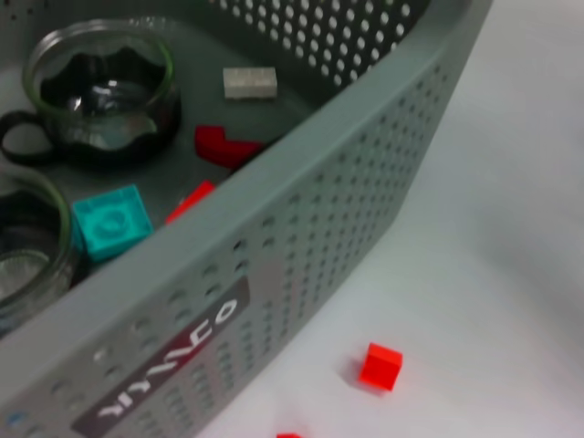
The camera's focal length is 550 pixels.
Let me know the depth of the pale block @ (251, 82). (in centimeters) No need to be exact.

34

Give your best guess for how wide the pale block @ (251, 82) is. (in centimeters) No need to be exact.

2

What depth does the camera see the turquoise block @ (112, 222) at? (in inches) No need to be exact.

11

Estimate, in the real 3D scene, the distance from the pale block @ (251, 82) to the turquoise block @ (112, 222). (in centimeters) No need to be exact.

12

